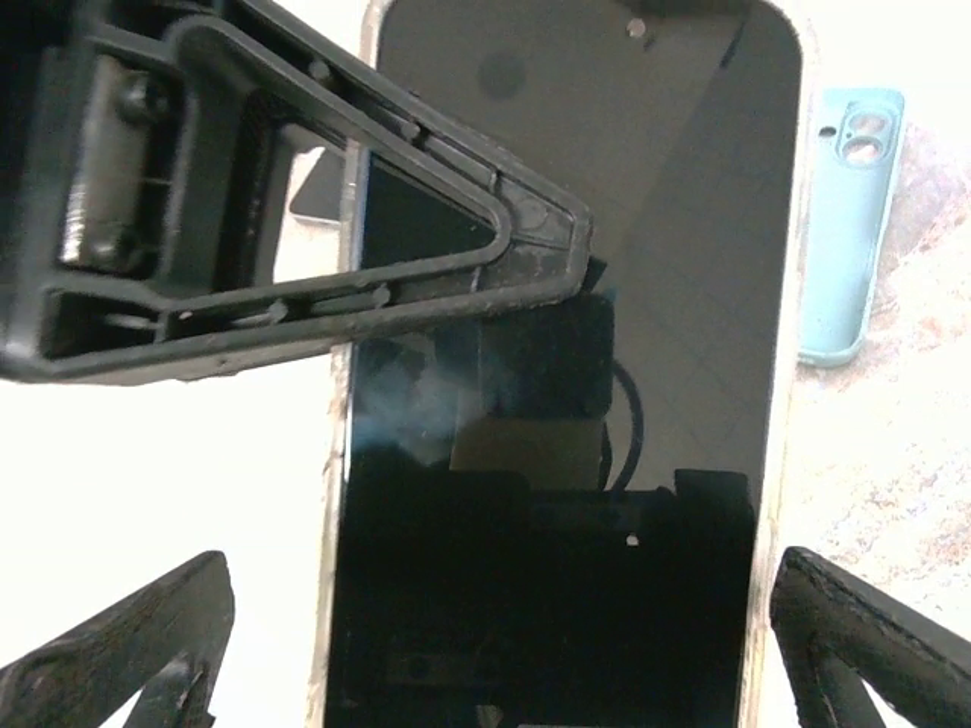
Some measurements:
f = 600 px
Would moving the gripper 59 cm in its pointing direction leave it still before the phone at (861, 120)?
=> No
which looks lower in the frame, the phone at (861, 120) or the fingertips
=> The fingertips
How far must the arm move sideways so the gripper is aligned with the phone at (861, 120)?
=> 17.5 cm to the right
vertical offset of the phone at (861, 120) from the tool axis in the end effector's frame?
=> 5.5 cm up
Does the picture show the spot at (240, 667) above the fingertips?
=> No
